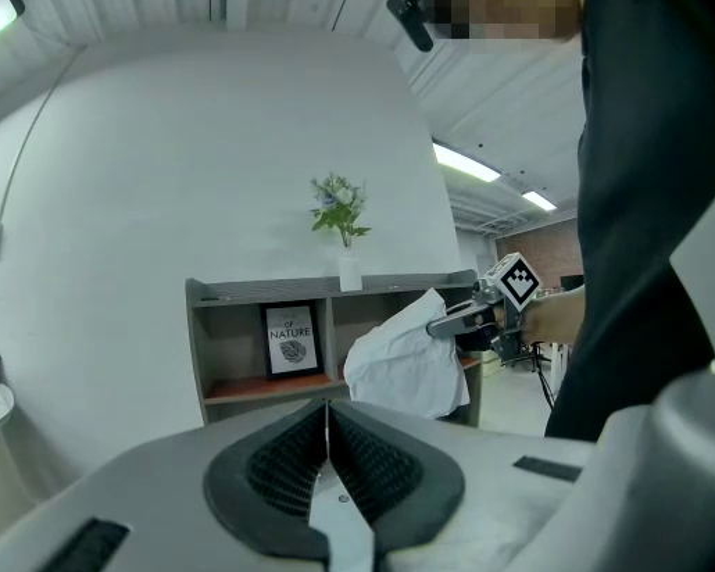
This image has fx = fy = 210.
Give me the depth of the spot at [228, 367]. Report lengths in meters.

That's 0.468 m.

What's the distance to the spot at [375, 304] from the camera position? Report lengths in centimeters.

The depth is 68.5 cm.

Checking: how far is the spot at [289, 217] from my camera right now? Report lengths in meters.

It's 0.592 m away.

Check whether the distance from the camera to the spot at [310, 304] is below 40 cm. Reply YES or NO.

NO

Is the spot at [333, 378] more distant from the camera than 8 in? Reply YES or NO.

YES

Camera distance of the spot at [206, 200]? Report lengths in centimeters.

It's about 48.8 cm away.

